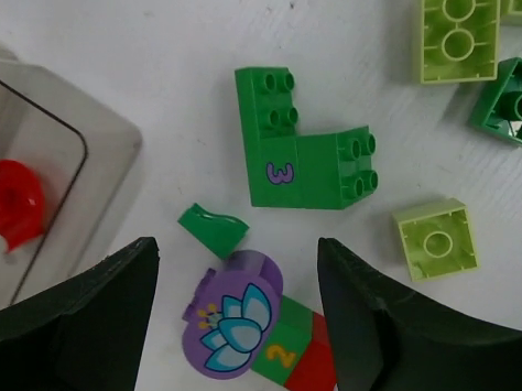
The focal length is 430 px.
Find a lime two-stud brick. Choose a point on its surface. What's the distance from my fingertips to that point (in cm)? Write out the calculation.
Where the fingertips would meet: pixel (233, 247), depth: about 14.9 cm
Lime two-stud brick: pixel (457, 25), depth: about 18.0 cm
Ahead = object depth - fingertip depth = 18.0 - 14.9 = 3.1 cm
Right of the fingertips: about 9.3 cm
Down from the fingertips: about -9.0 cm
Total distance = sqrt(ahead^2 + right^2 + down^2) = sqrt(3.1^2 + 9.3^2 + (-9.0)^2) = 13.3 cm
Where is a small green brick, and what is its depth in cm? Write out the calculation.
Location: (435, 229)
Edge pixels: (404, 247), (470, 231)
Apparent size = sqrt((470 - 404)^2 + (247 - 231)^2) = 68 px
Physical size: about 3.0 cm
Distance from the camera = focal length * physical size / apparent size = 430 * 3.0 / 68 = 19.0 cm
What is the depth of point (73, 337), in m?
0.08
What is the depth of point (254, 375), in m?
0.25
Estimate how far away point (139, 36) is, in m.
0.22
